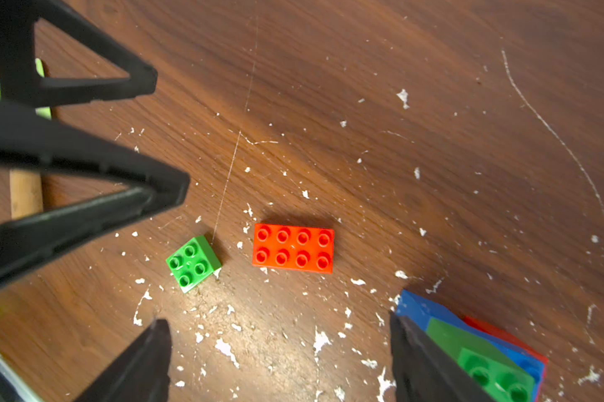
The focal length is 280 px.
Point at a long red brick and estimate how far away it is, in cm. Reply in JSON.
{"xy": [293, 248], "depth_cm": 22.2}
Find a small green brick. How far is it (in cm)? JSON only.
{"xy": [193, 263], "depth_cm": 23.3}
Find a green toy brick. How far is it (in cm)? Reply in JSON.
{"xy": [487, 362], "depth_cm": 12.6}
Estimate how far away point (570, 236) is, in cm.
20.8
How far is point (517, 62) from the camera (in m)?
0.227
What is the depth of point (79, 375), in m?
0.260
